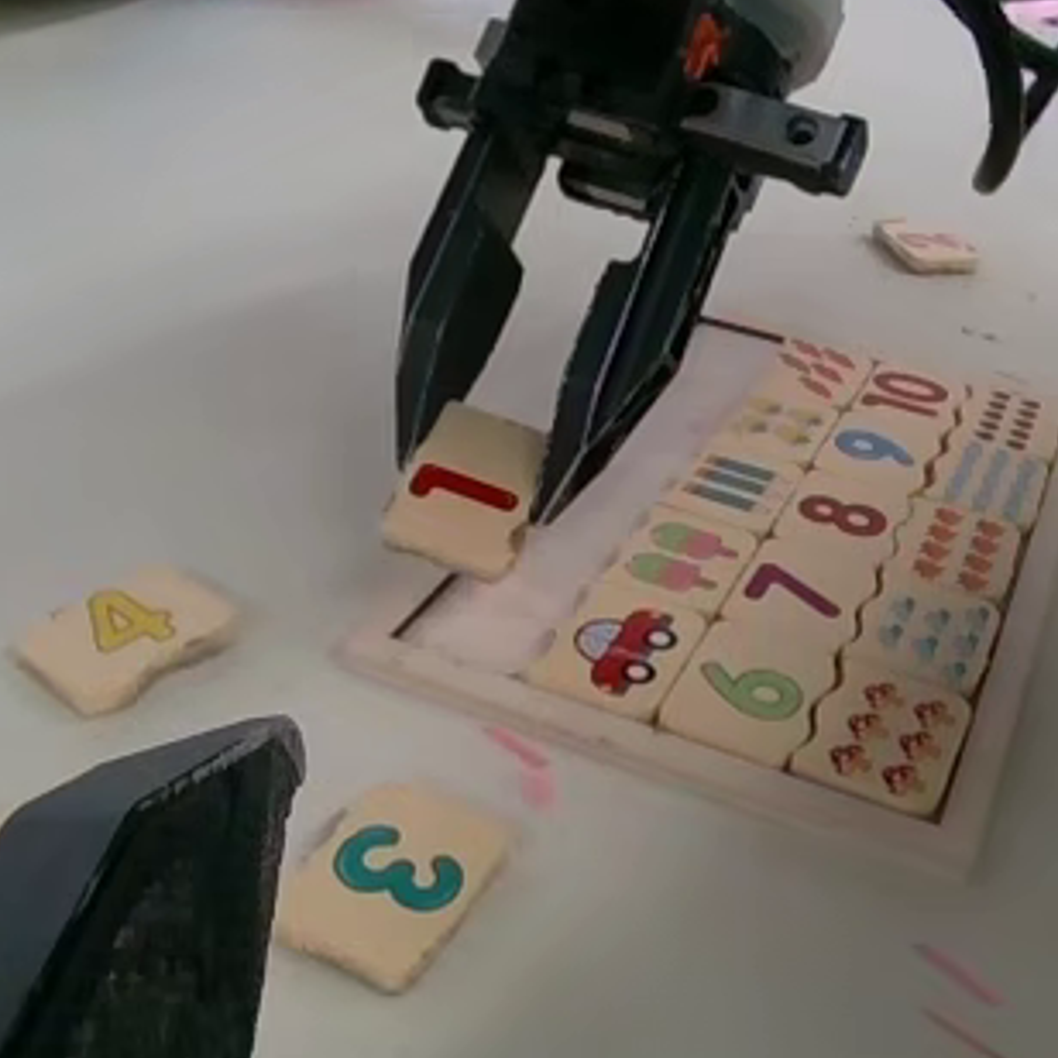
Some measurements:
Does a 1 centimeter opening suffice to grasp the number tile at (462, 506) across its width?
No.
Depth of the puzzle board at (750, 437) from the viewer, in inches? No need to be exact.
It's roughly 14 inches from the lens.
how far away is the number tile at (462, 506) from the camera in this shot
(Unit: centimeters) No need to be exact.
Approximately 27 centimeters.
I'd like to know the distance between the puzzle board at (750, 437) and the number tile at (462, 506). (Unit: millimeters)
That's roughly 103 millimeters.
